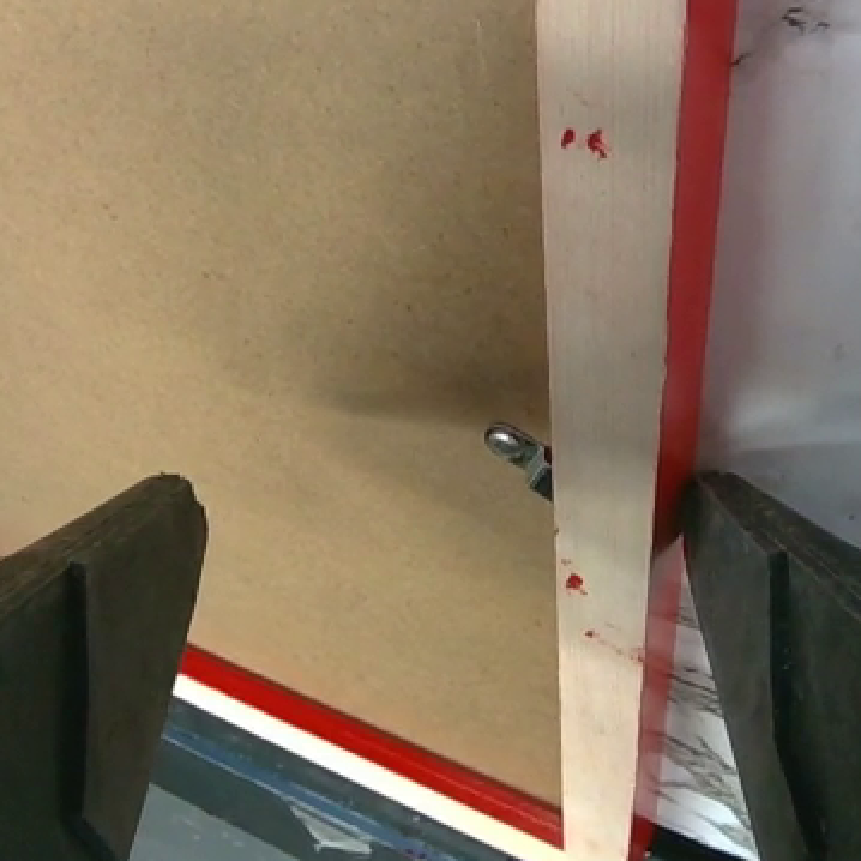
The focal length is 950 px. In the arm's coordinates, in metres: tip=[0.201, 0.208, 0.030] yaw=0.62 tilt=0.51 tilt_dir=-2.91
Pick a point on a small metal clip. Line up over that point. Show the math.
Small metal clip: pixel (509, 442)
Where the gripper would land: (483, 439)
Error right in the picture ≈ 0.005 m
Error up in the picture ≈ 0.002 m
Picture right, in the arm's axes = (cos(yaw), sin(yaw)) = (cos(0.62), sin(0.62)) = (0.814, 0.581)
Picture up, in the arm's axes = (-sin(yaw), cos(yaw)) = (-0.581, 0.814)
Move = error right * picture right + error up * picture up = 0.005 * (0.814, 0.581) + 0.002 * (-0.581, 0.814) = (0.003, 0.005) m
Target = tip + move = (0.201, 0.208) + (0.003, 0.005) = (0.204, 0.213) m
Distance to move = sqrt(0.003^2 + 0.005^2) = 0.006 m
Lined up before the move (within 0.02 m)? 0.006 < 0.02, so yes
